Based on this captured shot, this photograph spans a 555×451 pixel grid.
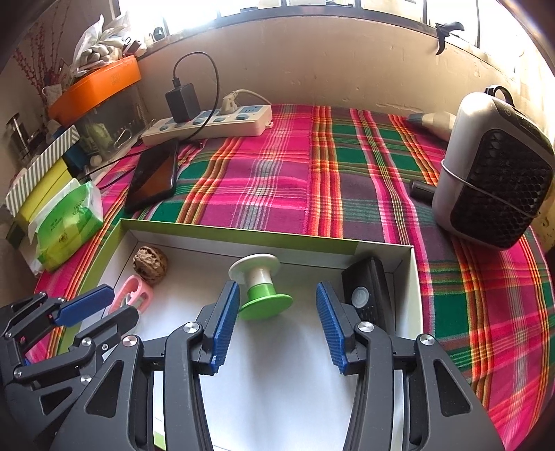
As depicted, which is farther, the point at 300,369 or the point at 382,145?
the point at 382,145

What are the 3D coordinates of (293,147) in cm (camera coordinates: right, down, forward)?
(2.2, -11.1, 26.2)

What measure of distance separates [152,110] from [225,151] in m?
0.370

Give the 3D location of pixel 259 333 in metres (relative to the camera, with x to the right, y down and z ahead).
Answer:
(-0.011, 0.065, 0.127)

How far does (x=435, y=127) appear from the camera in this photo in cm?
24.5

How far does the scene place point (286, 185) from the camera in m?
0.212

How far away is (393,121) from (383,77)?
0.103 metres

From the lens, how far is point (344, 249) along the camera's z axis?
12.9 cm

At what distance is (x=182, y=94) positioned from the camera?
0.907ft

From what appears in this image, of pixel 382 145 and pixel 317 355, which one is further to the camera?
pixel 382 145

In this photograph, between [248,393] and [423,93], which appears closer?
[248,393]

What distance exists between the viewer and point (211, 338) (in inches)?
2.85

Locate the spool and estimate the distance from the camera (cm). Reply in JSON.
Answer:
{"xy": [260, 284], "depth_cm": 11.9}

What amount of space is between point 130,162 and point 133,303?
31.0 cm

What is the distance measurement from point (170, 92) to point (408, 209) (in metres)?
0.386

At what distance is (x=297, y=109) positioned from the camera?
1.138 feet

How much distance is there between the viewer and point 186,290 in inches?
5.93

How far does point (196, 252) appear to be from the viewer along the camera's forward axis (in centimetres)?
17.1
